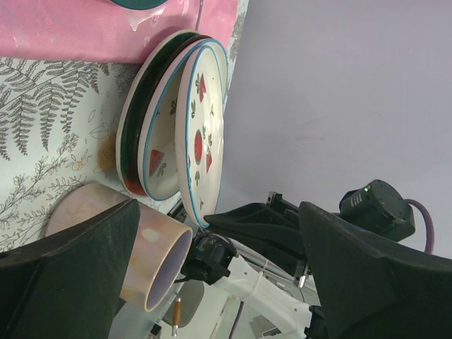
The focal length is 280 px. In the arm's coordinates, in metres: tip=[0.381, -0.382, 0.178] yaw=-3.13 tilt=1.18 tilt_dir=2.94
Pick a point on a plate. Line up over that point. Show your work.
Plate: at (200, 141)
Spot straight below the gripper: (2, 119)
Offset right in the picture ~ 0.114 m
Offset up in the picture ~ -0.132 m
Picture right, in the arm's axes = (cos(yaw), sin(yaw)) = (cos(-3.13), sin(-3.13)) = (-1.000, -0.012)
Picture up, in the arm's axes = (-sin(yaw), cos(yaw)) = (0.012, -1.000)
Move = offset right * picture right + offset up * picture up = 0.114 * (-1.000, -0.012) + (-0.132) * (0.012, -1.000) = (-0.116, 0.131) m
New position = tip + move = (0.381, -0.382) + (-0.116, 0.131) = (0.265, -0.251) m
Length of the move = sqrt((-0.116)**2 + 0.131**2) = 0.175 m
Lined up to begin with (within 0.02 m)? 0.175 >= 0.02, so no
